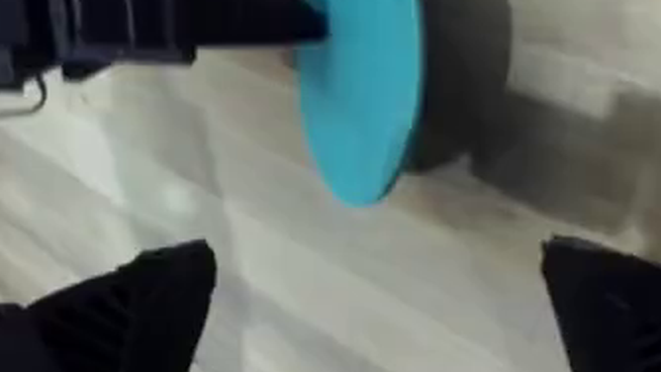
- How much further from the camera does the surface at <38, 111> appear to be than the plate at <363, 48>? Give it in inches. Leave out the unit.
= 9.7
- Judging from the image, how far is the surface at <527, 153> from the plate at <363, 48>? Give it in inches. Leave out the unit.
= 3.0
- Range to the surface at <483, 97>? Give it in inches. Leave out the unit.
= 11.2
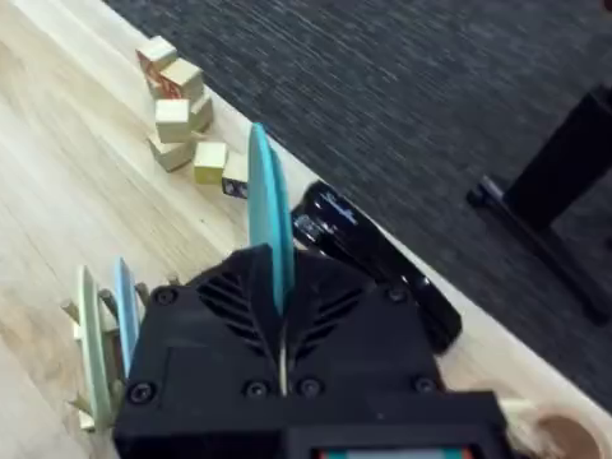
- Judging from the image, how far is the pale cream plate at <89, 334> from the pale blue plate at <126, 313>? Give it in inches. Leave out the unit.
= 0.9
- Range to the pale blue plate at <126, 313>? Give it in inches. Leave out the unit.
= 10.9
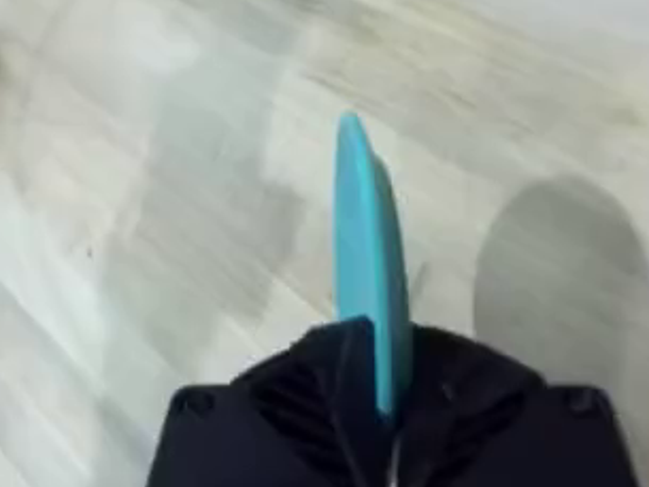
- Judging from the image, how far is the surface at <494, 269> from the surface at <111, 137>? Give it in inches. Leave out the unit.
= 10.9
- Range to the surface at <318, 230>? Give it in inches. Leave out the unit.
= 16.4
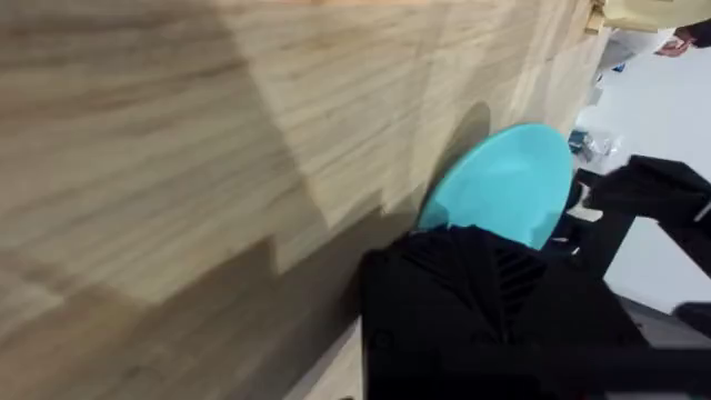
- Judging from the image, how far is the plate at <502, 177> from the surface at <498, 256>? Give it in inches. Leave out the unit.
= 3.0
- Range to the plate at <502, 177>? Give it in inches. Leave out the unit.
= 8.3
